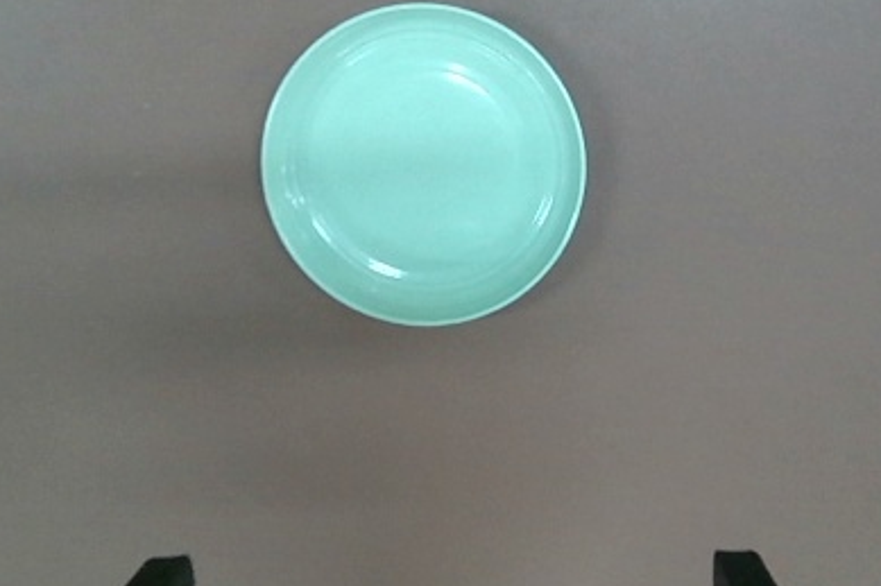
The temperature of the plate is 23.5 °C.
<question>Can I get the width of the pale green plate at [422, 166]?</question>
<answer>19.9 centimeters</answer>
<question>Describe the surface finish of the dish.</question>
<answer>Smooth and glossy, with shiny highlights</answer>
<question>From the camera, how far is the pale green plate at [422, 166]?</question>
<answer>55.6 centimeters</answer>
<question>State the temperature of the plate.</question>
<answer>The plate's temperature is 23.5 °C.</answer>
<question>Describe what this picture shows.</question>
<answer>A round, glossy mint-green plate sits on a plain grey-brown surface, with two dark gripper tips visible at the bottom edge.</answer>
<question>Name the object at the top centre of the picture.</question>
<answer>It is a round mint-green plate.</answer>
